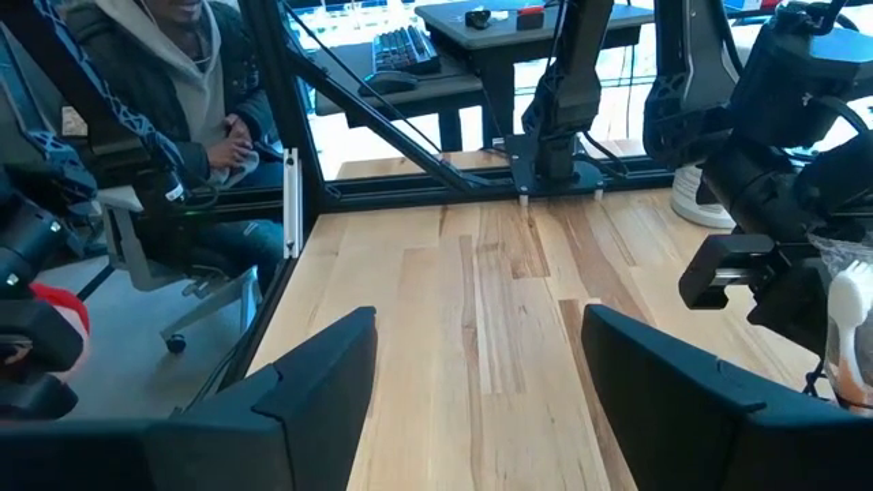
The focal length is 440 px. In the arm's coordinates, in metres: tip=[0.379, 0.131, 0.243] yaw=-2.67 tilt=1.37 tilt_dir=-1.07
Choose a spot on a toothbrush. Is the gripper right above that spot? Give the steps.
Toothbrush: at (850, 293)
Spot straight below the gripper: below the picture
Offset right in the picture ≈ 0.188 m
Offset up in the picture ≈ 0.097 m
Picture right, in the arm's axes = (cos(yaw), sin(yaw)) = (cos(-2.67), sin(-2.67)) = (-0.891, -0.454)
Picture up, in the arm's axes = (-sin(yaw), cos(yaw)) = (0.454, -0.891)
Move = offset right · picture right + offset up · picture up = 0.188 · (-0.891, -0.454) + 0.097 · (0.454, -0.891) = (-0.123, -0.172) m
Goal = tip + move = (0.379, 0.131) + (-0.123, -0.172) = (0.256, -0.041) m
Length of the move = √((-0.123)² + (-0.172)²) = 0.211 m
Lined up (within 0.02 m)? 0.211 ≥ 0.02, so no
